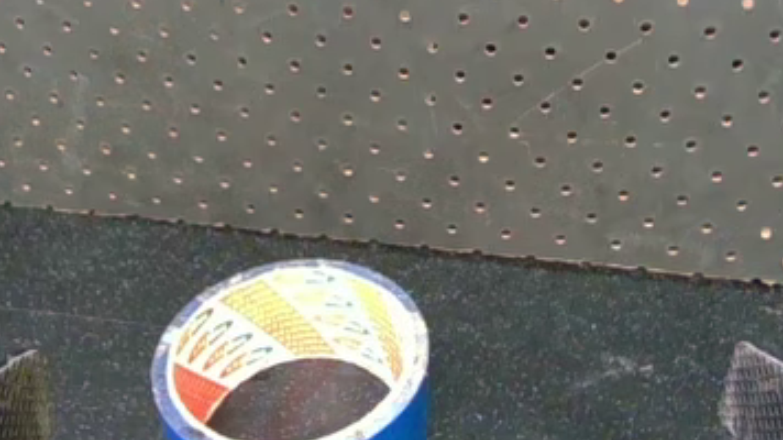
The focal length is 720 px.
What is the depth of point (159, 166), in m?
0.37
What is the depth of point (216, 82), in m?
0.35
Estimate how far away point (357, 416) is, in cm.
27.5
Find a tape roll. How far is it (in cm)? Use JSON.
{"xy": [291, 392], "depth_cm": 28.6}
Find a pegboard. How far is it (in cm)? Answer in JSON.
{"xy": [627, 5], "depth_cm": 29.6}
